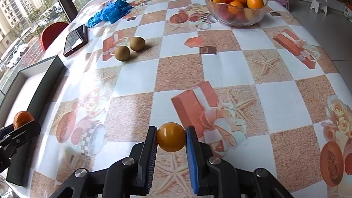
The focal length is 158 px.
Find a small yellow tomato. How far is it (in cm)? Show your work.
Pixel: (171, 137)
Opposite edges: (170, 121), (172, 152)
Size in the image = sqrt((172 - 170)^2 + (152 - 121)^2) = 31 px
Real size ≈ 2.3 cm
Depth = focal length * real size / size in the image = 158 * 2.3 / 31 = 11.7 cm
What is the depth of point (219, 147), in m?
0.141
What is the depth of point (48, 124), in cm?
20.7
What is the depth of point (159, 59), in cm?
23.9
